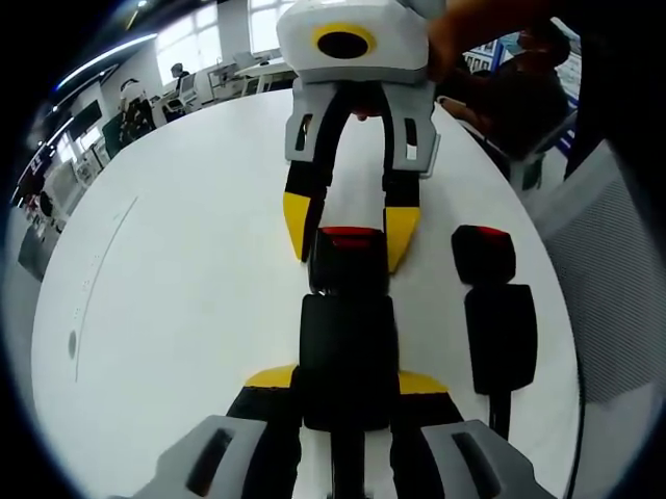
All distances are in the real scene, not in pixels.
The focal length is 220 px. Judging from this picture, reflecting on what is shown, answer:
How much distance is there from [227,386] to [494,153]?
83.2 centimetres

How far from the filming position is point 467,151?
26.7cm

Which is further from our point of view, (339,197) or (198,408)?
(339,197)

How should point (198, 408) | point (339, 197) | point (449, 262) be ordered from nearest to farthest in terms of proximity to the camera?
point (198, 408), point (449, 262), point (339, 197)

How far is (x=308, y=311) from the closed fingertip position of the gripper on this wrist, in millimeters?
41

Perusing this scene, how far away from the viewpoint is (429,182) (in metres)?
0.215

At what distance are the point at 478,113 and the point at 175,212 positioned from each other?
35.75 inches

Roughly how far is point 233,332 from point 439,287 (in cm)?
15.1

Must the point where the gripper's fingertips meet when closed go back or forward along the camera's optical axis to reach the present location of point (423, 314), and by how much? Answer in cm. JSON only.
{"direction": "forward", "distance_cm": 2.6}

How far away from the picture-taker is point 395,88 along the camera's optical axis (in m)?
0.098

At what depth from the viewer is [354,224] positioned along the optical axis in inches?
7.13

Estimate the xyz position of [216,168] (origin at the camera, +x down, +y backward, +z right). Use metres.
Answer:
(-0.129, -0.233, -0.167)

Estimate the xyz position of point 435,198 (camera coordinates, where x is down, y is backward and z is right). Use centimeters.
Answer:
(-7.0, -20.2, 9.3)

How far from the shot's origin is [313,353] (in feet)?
0.340

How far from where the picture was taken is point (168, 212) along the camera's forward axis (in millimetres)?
196

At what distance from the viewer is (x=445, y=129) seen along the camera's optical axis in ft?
1.004

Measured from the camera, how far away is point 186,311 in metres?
0.138

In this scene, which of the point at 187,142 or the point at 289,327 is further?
the point at 187,142

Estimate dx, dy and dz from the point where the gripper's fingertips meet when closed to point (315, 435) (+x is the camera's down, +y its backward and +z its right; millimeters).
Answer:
(41, 14, -20)

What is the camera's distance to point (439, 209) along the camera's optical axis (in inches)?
7.63

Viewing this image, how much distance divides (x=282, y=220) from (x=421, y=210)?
0.417 feet

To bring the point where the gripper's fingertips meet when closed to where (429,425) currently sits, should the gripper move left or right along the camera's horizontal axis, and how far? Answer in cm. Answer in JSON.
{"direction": "right", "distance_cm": 2.6}

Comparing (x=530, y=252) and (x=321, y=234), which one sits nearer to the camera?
(x=321, y=234)

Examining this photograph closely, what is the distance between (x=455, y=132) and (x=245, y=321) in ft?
1.380

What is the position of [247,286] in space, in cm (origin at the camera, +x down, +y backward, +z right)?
(1.4, -15.1, -7.1)

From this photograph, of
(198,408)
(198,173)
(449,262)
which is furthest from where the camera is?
(198,173)
